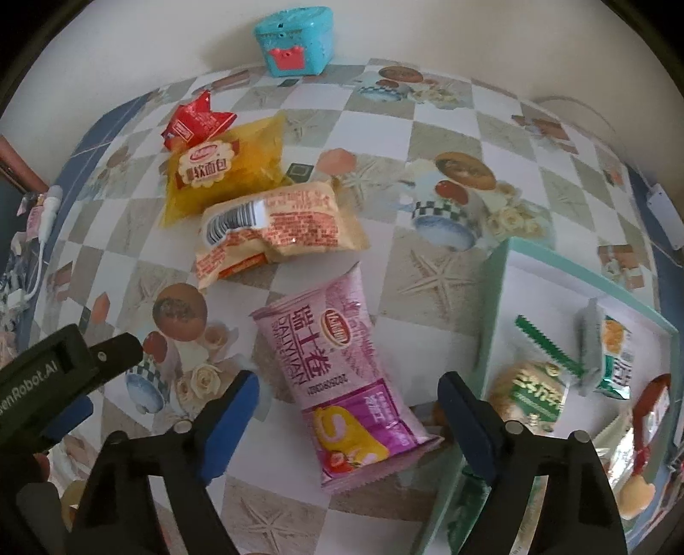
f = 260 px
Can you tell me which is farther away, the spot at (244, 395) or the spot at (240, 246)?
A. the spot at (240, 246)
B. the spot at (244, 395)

A

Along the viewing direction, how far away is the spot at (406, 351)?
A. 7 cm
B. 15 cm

B

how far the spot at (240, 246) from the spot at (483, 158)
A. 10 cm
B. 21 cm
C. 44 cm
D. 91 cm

B

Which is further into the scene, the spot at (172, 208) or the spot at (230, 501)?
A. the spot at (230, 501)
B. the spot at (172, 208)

B

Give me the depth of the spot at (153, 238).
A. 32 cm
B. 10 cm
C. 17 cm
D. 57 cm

C

